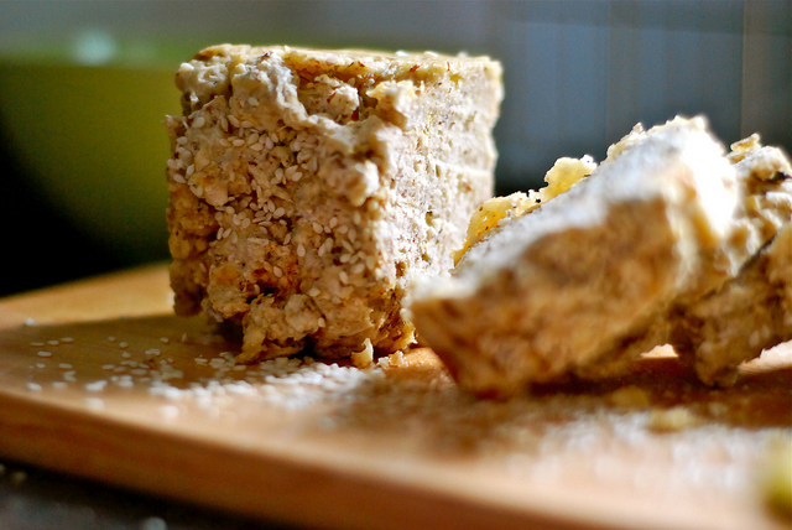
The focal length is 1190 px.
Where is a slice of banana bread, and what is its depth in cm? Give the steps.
Location: (322, 188)
Edges: (173, 290), (500, 67)
Size in the image = √((500 - 173)² + (290 - 67)²) = 396 px
Actual size ≈ 9.5 cm
Depth = focal length · actual size / size in the image = 1190 · 9.5 / 396 = 28.5 cm
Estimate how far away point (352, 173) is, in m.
0.27
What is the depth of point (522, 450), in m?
0.23
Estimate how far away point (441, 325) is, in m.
0.24
